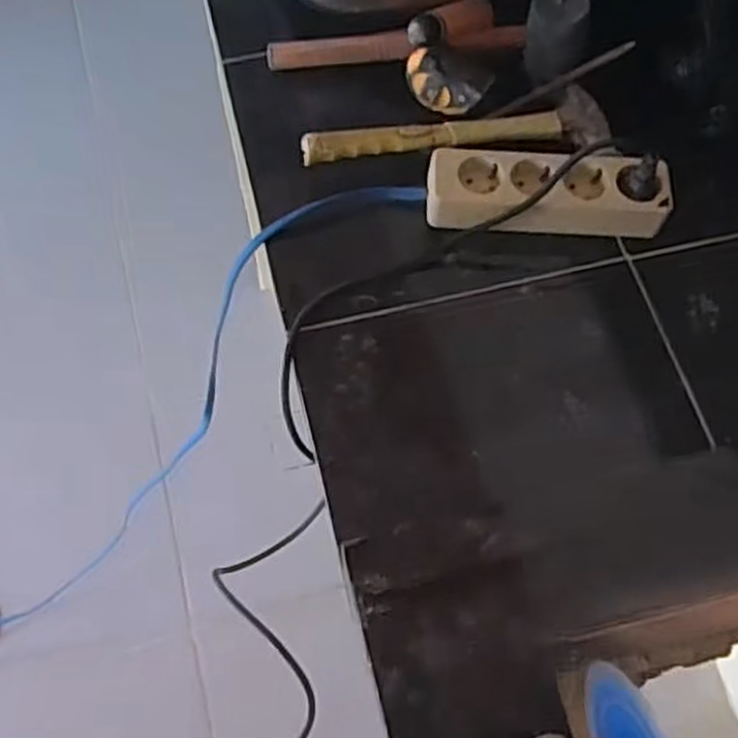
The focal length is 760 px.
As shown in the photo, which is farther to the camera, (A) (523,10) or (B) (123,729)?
(B) (123,729)

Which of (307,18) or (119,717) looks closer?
(307,18)

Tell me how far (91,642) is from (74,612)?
6.0 cm

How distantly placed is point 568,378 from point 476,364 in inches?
2.93

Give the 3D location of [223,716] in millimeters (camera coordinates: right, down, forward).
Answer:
(-246, 586, 1274)

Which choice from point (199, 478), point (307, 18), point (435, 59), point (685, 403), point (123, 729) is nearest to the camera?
point (685, 403)

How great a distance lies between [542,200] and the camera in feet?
2.052

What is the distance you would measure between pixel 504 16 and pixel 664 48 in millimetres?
147

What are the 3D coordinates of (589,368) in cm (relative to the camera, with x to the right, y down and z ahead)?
(18.1, 0.0, 62.1)

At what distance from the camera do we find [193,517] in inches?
53.61

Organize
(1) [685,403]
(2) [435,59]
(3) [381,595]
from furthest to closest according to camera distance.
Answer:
1. (2) [435,59]
2. (1) [685,403]
3. (3) [381,595]

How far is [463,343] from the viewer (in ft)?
2.067

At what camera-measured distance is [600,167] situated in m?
0.651

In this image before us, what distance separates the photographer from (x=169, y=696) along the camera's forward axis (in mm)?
1253

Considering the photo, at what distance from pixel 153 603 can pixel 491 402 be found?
3.039 feet

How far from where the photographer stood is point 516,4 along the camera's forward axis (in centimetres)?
69.0

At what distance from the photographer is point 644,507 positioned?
0.582 metres

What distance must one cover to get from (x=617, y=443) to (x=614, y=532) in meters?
0.069

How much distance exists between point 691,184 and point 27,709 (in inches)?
48.05

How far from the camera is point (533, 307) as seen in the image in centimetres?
64.0

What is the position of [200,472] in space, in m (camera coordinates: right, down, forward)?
(-0.305, 0.187, 1.370)

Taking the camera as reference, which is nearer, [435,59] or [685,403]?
[685,403]

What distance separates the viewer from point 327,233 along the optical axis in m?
0.651
